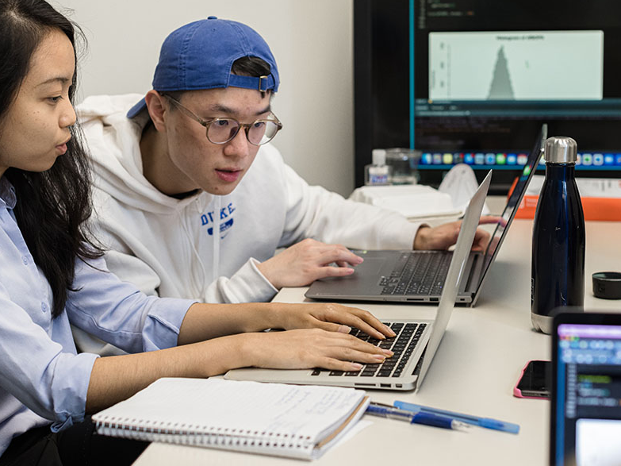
<question>I'd like to know which is nearer the camera: the blue insulated water bottle at 556,236 or the spiral notebook at 236,416.</question>
<answer>Weighing the blue insulated water bottle at 556,236 against the spiral notebook at 236,416 for camera distance, the nearer is the spiral notebook.</answer>
<question>Depth-wise, which is further back, the orange plastic package at 615,198 or the silver laptop at 405,338?</question>
<answer>Of the orange plastic package at 615,198 and the silver laptop at 405,338, the camera is farther from the orange plastic package.</answer>
<question>Give me the range from the camera to pixel 39,379.</question>
<answer>The estimated depth of pixel 39,379 from the camera is 1.73 metres.</answer>
<question>dist the blue insulated water bottle at 556,236 to the man wearing blue baseball cap at 212,185?</question>
<answer>The blue insulated water bottle at 556,236 and the man wearing blue baseball cap at 212,185 sit about 0.63 metres from each other.</answer>
